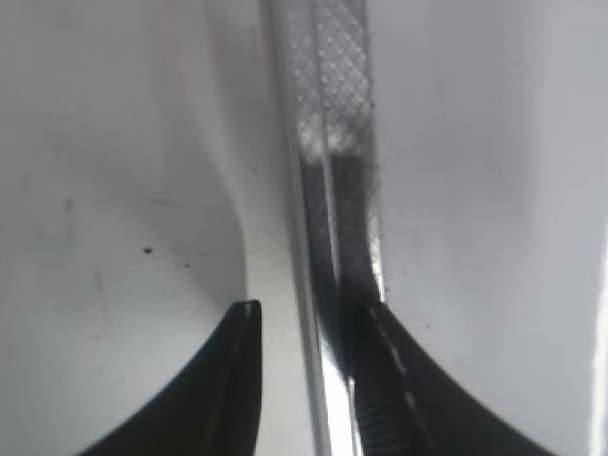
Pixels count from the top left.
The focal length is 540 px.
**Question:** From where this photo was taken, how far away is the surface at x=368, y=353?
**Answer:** ~0.101 m.

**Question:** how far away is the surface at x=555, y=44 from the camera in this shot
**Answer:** ~0.110 m.

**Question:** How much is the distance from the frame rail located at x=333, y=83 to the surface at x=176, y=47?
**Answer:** ~0.031 m.

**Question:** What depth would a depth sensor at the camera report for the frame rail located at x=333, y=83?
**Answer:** ~0.106 m.

